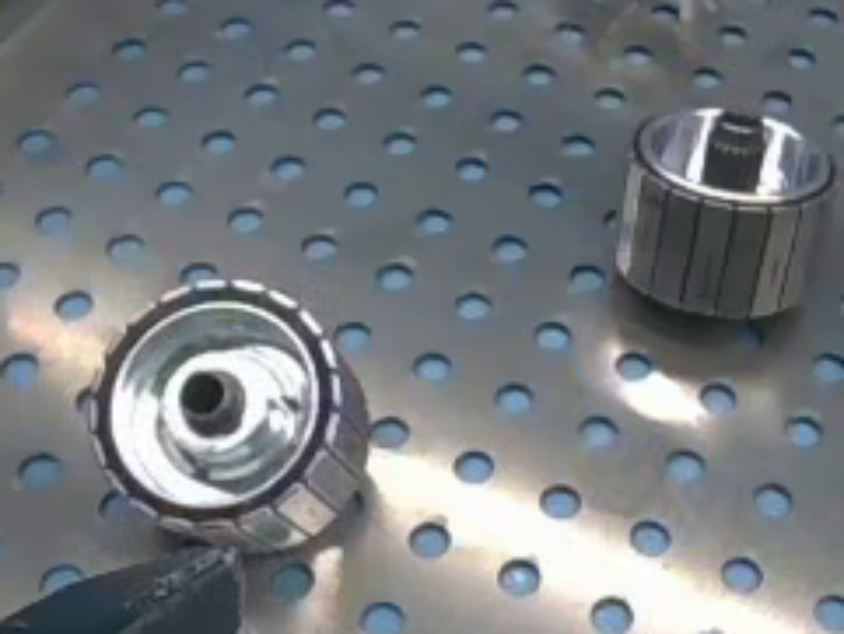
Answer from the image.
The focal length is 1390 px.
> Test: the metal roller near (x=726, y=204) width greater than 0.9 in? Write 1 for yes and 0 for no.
1
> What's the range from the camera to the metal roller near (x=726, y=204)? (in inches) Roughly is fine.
9
